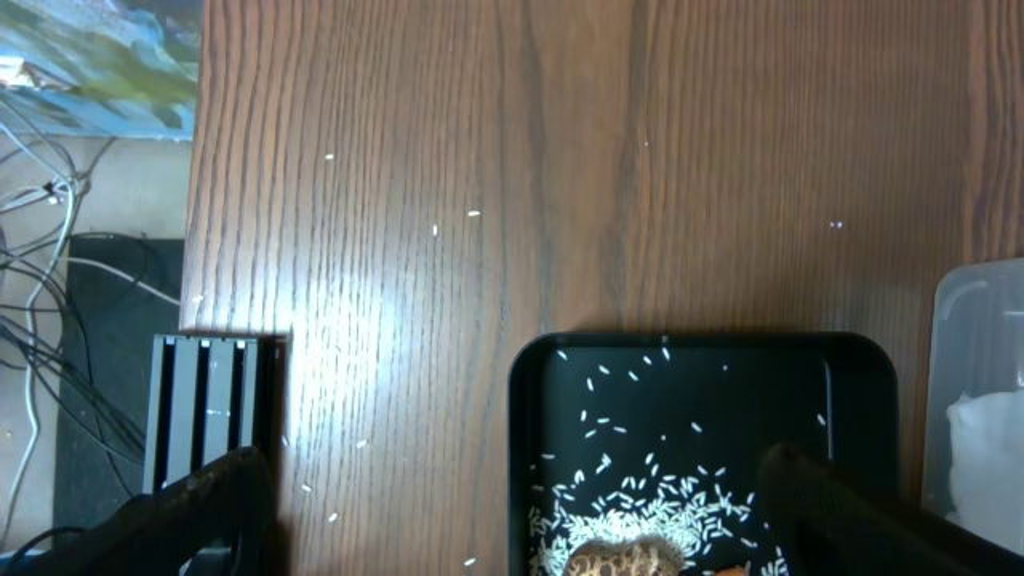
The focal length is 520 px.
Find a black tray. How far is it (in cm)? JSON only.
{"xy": [744, 384], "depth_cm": 28.6}
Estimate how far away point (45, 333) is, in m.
1.141
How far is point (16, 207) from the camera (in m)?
1.159
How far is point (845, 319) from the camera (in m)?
0.289
